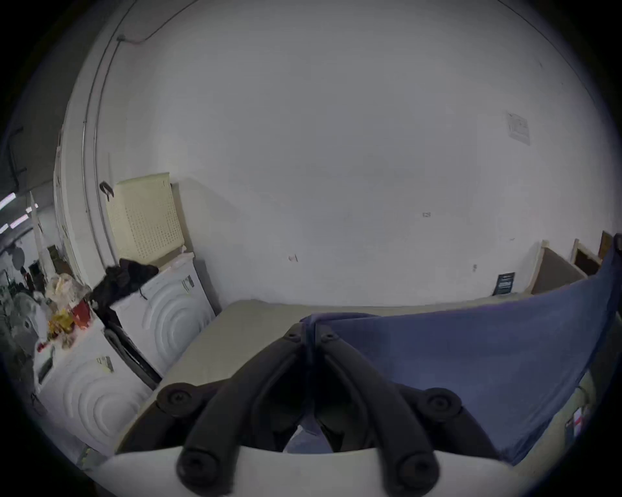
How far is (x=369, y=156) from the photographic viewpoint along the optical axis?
2.192 feet

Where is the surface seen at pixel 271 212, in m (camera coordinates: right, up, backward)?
(-0.192, 0.180, -0.859)

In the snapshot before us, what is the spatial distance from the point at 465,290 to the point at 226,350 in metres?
1.249

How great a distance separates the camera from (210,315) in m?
1.021

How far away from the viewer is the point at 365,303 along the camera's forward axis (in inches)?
36.84

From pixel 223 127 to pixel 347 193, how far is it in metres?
0.713

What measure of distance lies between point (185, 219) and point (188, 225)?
0.043 m

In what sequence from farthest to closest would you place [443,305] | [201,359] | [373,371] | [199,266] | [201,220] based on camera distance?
[199,266] > [201,220] > [443,305] > [201,359] > [373,371]

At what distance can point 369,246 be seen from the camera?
814mm

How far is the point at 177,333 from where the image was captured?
733 mm

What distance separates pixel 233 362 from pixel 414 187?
105.2 cm

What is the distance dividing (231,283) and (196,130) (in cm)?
97.0

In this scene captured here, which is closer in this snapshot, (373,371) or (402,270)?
(373,371)

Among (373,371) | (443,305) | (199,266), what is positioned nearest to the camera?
(373,371)

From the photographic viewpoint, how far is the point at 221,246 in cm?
101.8

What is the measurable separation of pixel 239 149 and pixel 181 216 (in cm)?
63.3

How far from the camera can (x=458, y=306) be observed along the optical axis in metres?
0.761

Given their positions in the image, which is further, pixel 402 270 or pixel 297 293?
pixel 297 293

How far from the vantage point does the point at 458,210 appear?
2.130ft

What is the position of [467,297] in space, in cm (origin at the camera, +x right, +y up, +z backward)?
(88.5, -27.5, -77.5)

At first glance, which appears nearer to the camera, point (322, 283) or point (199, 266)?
point (322, 283)

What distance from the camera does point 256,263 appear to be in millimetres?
1001

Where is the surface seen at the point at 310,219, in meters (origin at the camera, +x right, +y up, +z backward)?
(-0.006, 0.138, -0.829)
